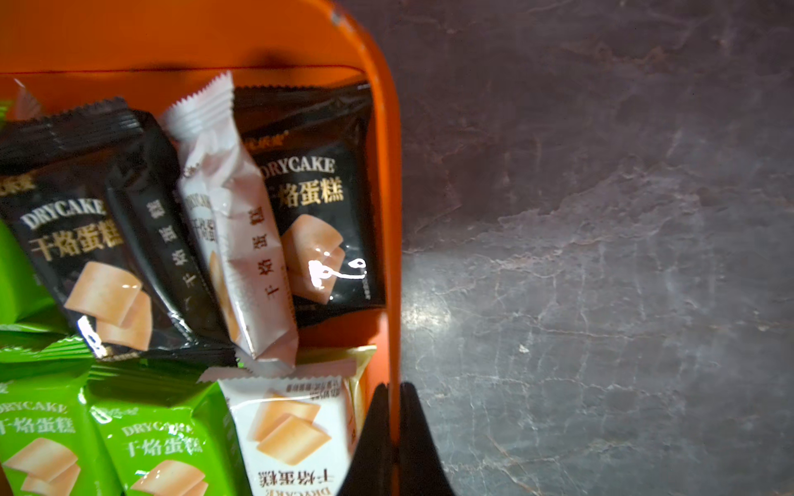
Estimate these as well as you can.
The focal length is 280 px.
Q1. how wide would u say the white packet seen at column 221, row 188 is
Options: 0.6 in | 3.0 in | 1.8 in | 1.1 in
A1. 1.1 in

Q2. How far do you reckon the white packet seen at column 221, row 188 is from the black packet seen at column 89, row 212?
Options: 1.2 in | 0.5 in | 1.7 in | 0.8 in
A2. 1.7 in

